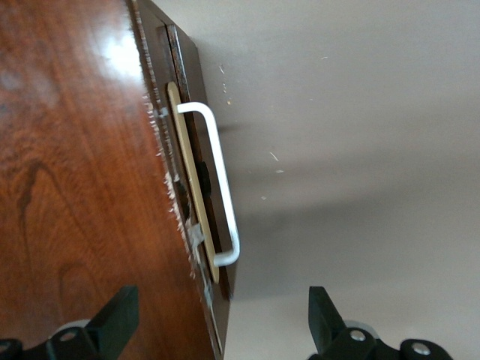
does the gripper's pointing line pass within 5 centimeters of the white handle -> Yes
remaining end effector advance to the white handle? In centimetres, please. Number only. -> 12.3
